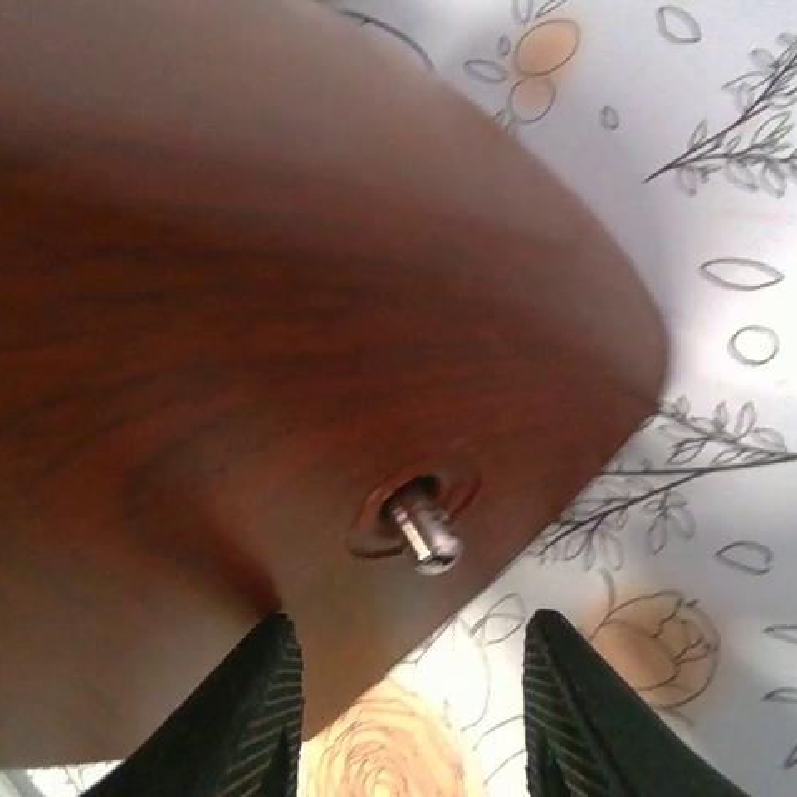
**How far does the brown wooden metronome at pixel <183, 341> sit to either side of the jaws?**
Left 0.02 m

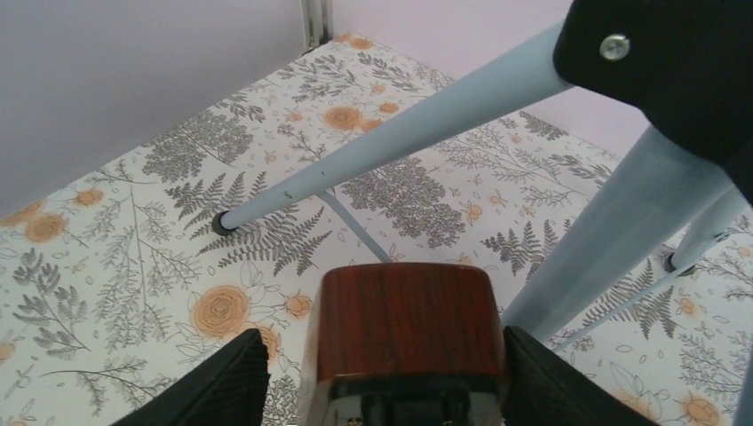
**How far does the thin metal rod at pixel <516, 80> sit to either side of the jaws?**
Right 0.03 m

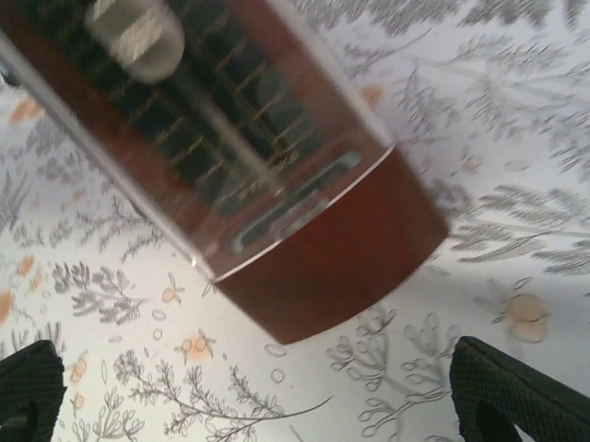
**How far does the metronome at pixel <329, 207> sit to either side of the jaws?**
Right 0.02 m

